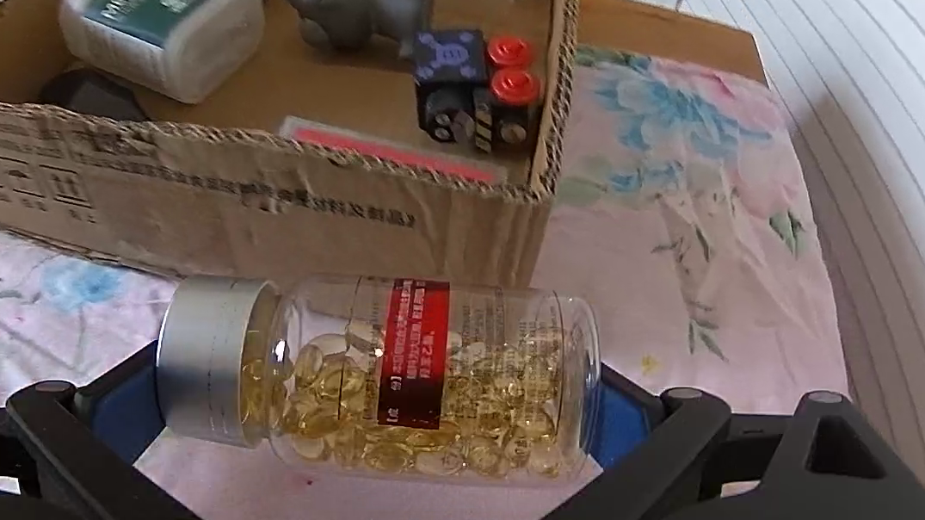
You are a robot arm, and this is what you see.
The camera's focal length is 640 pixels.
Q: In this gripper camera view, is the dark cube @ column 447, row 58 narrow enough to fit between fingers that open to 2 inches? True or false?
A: true
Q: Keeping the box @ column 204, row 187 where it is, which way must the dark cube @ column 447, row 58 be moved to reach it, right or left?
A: left
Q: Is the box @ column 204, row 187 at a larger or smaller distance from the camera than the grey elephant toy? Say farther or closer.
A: closer
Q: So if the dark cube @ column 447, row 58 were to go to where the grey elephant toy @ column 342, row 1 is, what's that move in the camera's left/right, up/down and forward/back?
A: 1.7 inches to the left, 1.4 inches up and 1.3 inches forward
